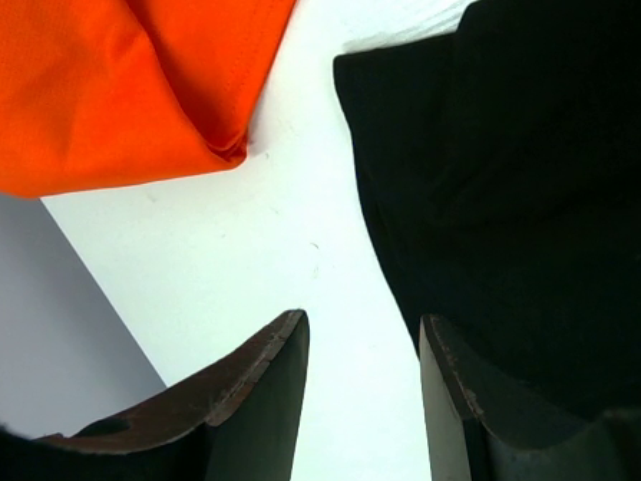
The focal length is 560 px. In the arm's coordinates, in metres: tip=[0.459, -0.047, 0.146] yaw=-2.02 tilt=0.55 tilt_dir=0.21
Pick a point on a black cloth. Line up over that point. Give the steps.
Black cloth: pixel (601, 170)
Where the gripper would land: (463, 190)
Offset right in the image ≈ 0.054 m
Offset up in the image ≈ 0.015 m
Image right, in the arm's axes = (cos(yaw), sin(yaw)) = (cos(-2.02), sin(-2.02)) = (-0.434, -0.901)
Image up, in the arm's axes = (-sin(yaw), cos(yaw)) = (0.901, -0.434)
Move = offset right × image right + offset up × image up = 0.054 × (-0.434, -0.901) + 0.015 × (0.901, -0.434) = (-0.010, -0.055) m
Target = tip + move = (0.459, -0.047) + (-0.010, -0.055) = (0.449, -0.102) m
Length of the move = √((-0.010)² + (-0.055)²) = 0.056 m
Lined up before the move (within 0.02 m)? 0.056 ≥ 0.02, so no
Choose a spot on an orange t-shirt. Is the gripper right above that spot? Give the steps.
Orange t-shirt: pixel (108, 35)
Where the gripper would land: (463, 190)
Offset right in the image ≈ -0.148 m
Offset up in the image ≈ 0.062 m
Image right, in the arm's axes = (cos(yaw), sin(yaw)) = (cos(-2.02), sin(-2.02)) = (-0.434, -0.901)
Image up, in the arm's axes = (-sin(yaw), cos(yaw)) = (0.901, -0.434)
Move = offset right × image right + offset up × image up = -0.148 × (-0.434, -0.901) + 0.062 × (0.901, -0.434) = (0.120, 0.106) m
Target = tip + move = (0.459, -0.047) + (0.120, 0.106) = (0.579, 0.059) m
Length of the move = √(0.120² + 0.106²) = 0.160 m
Lined up (within 0.02 m)? 0.160 ≥ 0.02, so no
